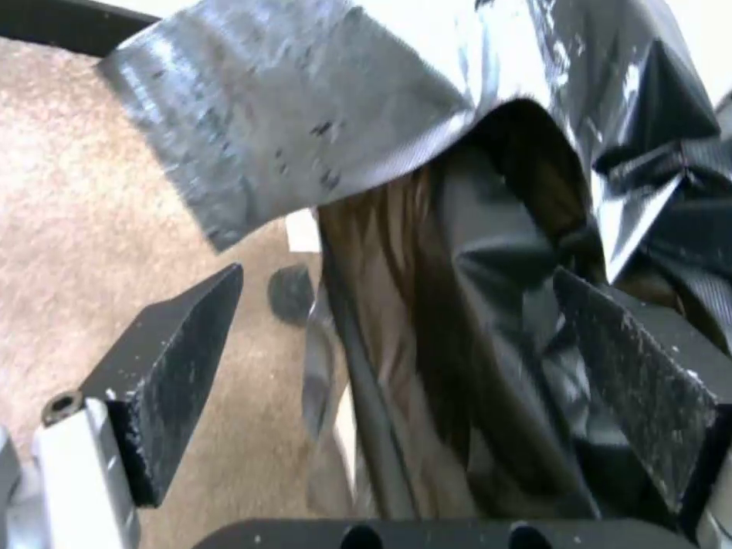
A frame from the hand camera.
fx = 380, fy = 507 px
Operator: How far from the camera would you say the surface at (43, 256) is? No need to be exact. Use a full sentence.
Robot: Along the camera's viewing axis, the surface at (43, 256) is 34 cm out.
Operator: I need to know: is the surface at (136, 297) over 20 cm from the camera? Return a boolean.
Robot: True
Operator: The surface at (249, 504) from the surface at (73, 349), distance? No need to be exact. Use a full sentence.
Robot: A straight line from the surface at (249, 504) to the surface at (73, 349) would be 18 cm long.
